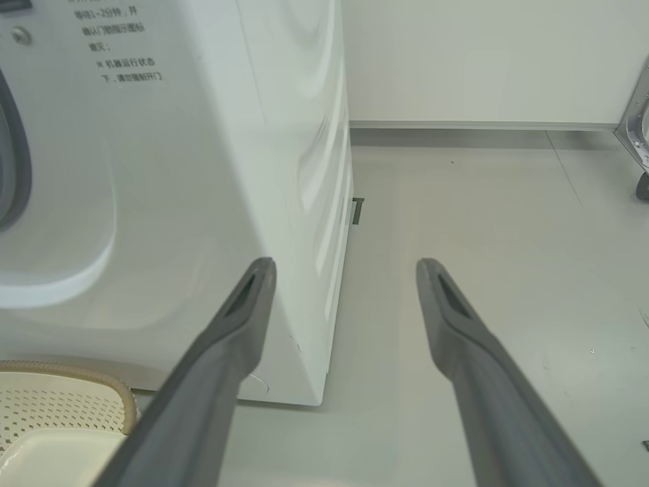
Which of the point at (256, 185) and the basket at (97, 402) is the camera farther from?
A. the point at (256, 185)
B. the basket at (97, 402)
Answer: B.
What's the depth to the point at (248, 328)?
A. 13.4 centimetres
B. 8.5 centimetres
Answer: B.
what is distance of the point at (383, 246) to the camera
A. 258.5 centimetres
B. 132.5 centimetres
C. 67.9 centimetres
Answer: C.
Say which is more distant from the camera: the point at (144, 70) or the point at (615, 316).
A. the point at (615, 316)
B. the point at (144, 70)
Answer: A.
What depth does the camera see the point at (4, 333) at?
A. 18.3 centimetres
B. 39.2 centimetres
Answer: B.
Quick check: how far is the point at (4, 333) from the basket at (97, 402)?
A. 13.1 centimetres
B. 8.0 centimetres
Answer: A.
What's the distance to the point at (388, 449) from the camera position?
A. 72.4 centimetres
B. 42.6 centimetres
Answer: B.
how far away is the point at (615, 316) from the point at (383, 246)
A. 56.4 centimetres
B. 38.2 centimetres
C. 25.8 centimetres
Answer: B.
